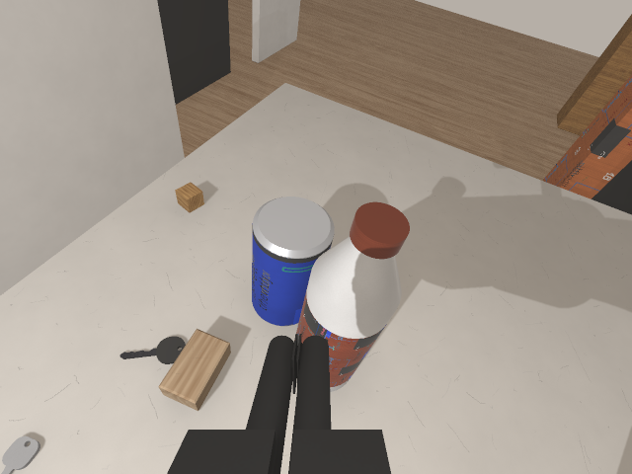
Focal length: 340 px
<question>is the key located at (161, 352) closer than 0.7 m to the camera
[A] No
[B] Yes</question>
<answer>[B]</answer>
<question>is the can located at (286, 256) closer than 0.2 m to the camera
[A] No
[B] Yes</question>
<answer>[A]</answer>
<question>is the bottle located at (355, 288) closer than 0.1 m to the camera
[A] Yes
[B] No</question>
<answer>[B]</answer>
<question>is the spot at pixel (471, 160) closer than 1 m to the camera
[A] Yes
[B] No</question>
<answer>[A]</answer>
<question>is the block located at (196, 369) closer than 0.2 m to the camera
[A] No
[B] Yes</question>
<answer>[A]</answer>
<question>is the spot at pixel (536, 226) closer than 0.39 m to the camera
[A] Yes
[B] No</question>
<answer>[B]</answer>
